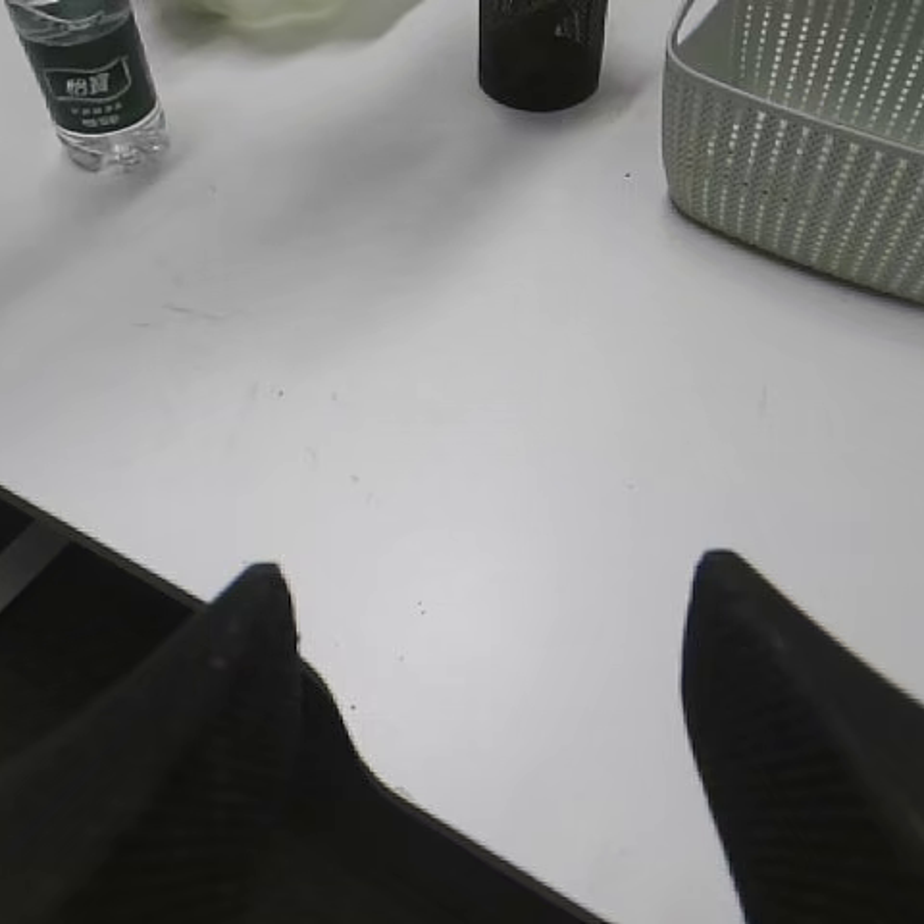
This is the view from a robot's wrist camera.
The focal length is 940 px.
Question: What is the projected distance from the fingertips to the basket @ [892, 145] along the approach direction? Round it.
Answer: 0.32 m.

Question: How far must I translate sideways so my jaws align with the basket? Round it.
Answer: 0.18 m to the right.

